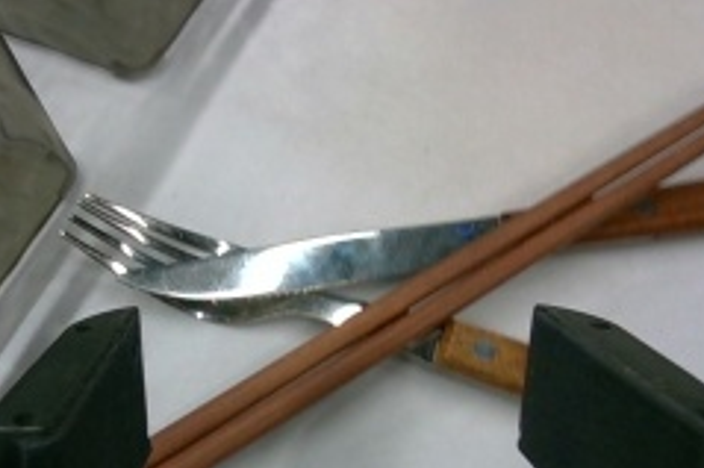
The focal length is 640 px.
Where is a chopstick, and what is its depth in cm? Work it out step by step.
Position in the image: (219, 428)
Opposite edges: (460, 251), (486, 294)
Size in pixels = sqrt((486 - 460)^2 + (294 - 251)^2) = 50 px
Real size: about 1.3 cm
Distance = focal length * real size / size in pixels = 640 * 1.3 / 50 = 16.6 cm
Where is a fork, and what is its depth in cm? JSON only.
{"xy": [119, 236], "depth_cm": 18.5}
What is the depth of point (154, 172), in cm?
20.1
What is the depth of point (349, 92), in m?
0.209
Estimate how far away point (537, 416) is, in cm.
9.6
